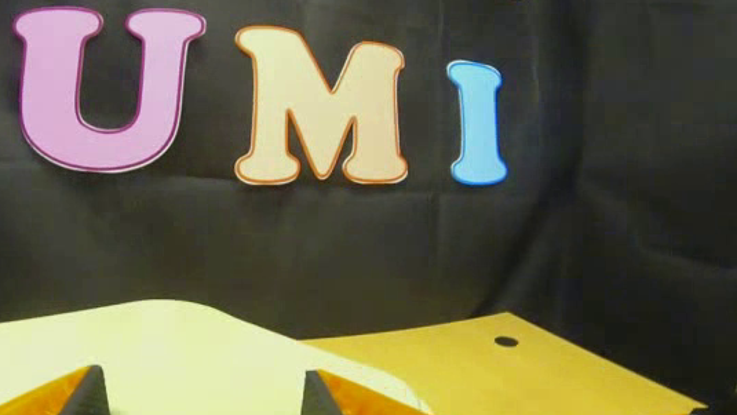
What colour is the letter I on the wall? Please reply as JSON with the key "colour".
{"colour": "blue"}
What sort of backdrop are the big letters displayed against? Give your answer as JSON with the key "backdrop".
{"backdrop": "black cloth"}
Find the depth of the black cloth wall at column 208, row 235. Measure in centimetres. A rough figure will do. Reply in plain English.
Roughly 65 centimeters from the viewpoint.
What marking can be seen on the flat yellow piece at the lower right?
A dark oval spot
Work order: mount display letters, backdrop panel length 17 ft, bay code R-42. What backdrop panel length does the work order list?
The work order lists a backdrop panel length of 17 ft.
